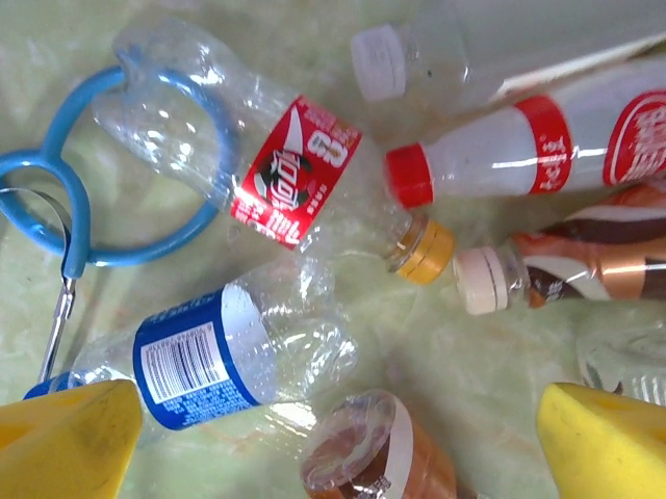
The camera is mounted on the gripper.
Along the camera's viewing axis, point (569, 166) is 18 cm out.
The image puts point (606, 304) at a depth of 22 cm.
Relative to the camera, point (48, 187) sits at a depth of 22 cm.
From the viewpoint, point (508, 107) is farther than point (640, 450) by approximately 12 cm.
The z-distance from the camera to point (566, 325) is 22 cm.
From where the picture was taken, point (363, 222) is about 17 cm away.
